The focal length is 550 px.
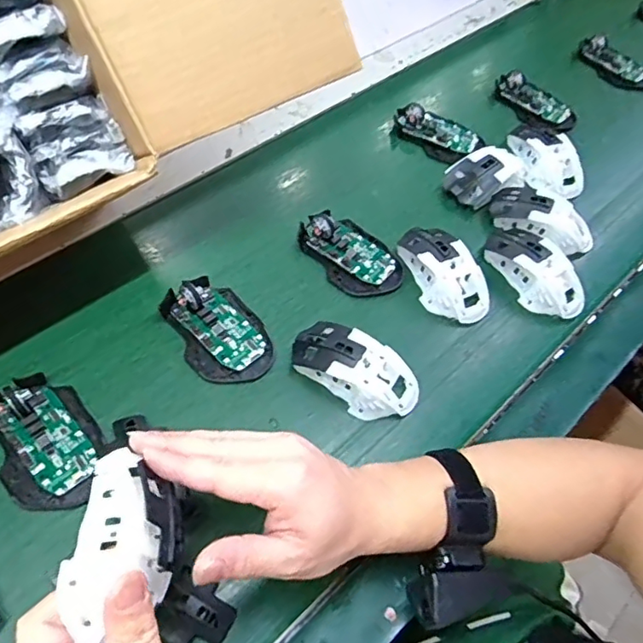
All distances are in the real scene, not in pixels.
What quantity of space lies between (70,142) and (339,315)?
273 mm

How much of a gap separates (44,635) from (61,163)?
32.5 centimetres

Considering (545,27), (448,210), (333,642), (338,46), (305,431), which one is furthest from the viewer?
(545,27)

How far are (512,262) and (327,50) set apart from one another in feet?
0.90

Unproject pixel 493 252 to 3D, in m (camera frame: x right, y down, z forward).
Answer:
(0.177, -0.071, 0.567)

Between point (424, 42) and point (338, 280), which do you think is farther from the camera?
point (424, 42)

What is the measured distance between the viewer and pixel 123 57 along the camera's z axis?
40.1 centimetres

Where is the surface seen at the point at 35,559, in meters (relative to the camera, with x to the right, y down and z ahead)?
(-0.204, 0.169, 0.392)

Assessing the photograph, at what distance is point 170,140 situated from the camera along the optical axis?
429mm

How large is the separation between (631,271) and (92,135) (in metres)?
0.55

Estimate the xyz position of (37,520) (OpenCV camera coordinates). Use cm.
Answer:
(-20.9, 14.7, 40.6)

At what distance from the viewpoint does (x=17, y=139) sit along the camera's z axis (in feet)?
1.34

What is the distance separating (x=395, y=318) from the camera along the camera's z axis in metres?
0.53

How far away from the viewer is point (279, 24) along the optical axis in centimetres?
41.2

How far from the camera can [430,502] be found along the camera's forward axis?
367 mm

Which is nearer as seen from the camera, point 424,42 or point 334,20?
point 334,20

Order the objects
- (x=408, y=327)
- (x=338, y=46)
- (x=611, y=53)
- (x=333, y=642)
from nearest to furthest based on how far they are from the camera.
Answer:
1. (x=333, y=642)
2. (x=338, y=46)
3. (x=408, y=327)
4. (x=611, y=53)

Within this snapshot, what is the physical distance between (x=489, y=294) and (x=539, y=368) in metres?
0.09

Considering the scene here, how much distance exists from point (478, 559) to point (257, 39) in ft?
1.33

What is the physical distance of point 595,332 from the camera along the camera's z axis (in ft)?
1.81

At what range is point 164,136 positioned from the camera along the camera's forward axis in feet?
1.40

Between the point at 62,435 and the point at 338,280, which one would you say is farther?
the point at 338,280

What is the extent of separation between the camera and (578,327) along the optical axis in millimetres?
552
